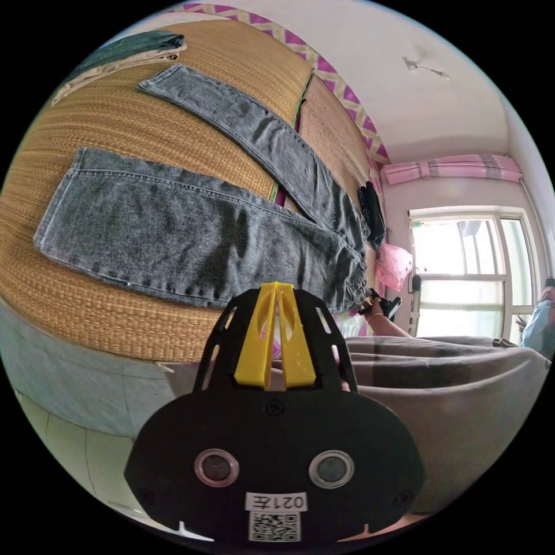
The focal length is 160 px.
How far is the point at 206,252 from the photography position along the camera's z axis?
23.7 cm

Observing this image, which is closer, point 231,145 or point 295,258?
point 231,145

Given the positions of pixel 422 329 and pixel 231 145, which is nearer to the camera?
pixel 231 145

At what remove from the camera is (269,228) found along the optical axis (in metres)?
0.336

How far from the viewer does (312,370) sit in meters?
0.065

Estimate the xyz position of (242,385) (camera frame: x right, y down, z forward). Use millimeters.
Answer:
(-16, 44, 60)

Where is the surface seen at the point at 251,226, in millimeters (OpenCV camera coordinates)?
(-51, -104, 291)

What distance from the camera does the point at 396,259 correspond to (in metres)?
0.969

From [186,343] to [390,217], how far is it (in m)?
2.046

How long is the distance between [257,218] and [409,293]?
1.655m

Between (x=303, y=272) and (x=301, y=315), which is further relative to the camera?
(x=303, y=272)

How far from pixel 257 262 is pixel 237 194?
0.443ft

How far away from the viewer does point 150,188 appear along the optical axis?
0.165 m

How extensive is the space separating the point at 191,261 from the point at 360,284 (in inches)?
25.36

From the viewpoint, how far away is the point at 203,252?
0.234m

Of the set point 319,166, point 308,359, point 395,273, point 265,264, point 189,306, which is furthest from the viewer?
point 395,273

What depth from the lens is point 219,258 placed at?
25.3 centimetres

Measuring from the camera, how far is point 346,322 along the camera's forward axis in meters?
0.626

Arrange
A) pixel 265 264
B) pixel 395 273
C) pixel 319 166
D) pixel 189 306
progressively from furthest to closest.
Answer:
pixel 395 273, pixel 319 166, pixel 265 264, pixel 189 306

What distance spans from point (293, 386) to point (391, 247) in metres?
1.244

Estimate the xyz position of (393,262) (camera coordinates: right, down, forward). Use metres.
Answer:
(0.804, -0.142, 0.980)

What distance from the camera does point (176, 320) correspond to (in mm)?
203

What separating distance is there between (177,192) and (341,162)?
0.812 meters
